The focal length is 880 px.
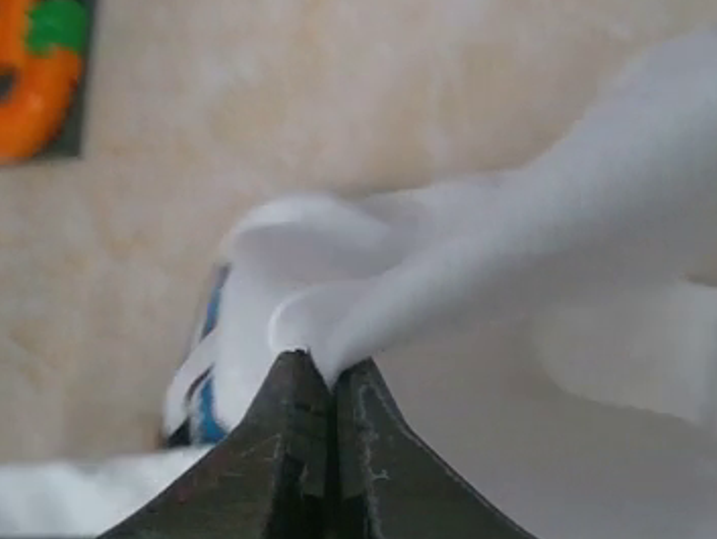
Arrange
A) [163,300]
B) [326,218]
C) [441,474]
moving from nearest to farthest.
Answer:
[441,474] → [326,218] → [163,300]

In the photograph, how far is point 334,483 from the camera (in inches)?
3.50

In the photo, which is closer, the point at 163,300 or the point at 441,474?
the point at 441,474

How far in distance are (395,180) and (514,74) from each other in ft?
0.243

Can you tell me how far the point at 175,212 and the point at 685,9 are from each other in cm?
28.2

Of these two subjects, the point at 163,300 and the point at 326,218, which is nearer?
the point at 326,218

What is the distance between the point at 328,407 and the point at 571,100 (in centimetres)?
29.5

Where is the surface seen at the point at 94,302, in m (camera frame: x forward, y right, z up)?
(0.515, -0.155, -0.019)

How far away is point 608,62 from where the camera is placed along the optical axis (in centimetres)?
37.3

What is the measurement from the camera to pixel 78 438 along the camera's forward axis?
50.5 centimetres

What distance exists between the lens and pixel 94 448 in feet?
1.634

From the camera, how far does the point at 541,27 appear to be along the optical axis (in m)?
0.391

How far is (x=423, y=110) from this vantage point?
417 mm

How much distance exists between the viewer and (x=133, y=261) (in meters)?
0.503

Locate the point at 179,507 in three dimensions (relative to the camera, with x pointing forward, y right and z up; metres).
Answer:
(0.082, -0.017, -0.022)

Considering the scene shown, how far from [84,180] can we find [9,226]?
7.2 centimetres

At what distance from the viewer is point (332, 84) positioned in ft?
1.471

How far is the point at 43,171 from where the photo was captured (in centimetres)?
55.5

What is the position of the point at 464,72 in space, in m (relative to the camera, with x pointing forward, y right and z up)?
(0.409, 0.049, 0.092)

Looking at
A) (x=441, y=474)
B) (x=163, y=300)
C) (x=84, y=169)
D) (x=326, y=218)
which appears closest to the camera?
(x=441, y=474)

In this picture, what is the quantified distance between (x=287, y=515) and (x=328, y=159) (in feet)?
1.216

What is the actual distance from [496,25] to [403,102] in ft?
0.187
